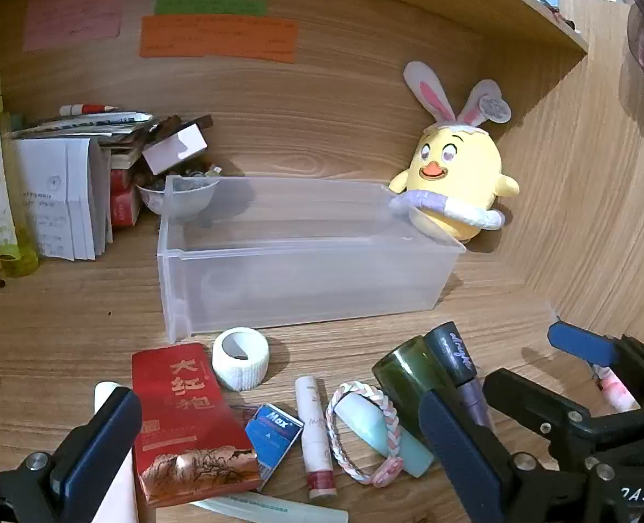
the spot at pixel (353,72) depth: 0.437 metres.
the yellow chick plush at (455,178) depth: 0.418 metres.
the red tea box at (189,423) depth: 0.143 metres.
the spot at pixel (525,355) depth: 0.290 metres.
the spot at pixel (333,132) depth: 0.480 metres.
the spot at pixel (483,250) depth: 0.499 metres.
